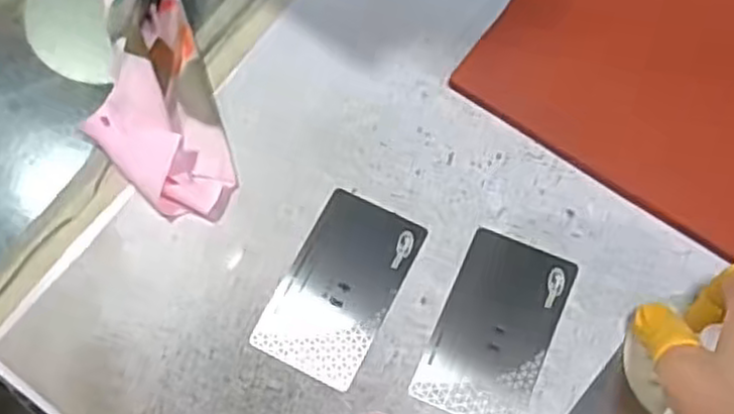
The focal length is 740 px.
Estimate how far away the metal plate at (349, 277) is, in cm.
34.9
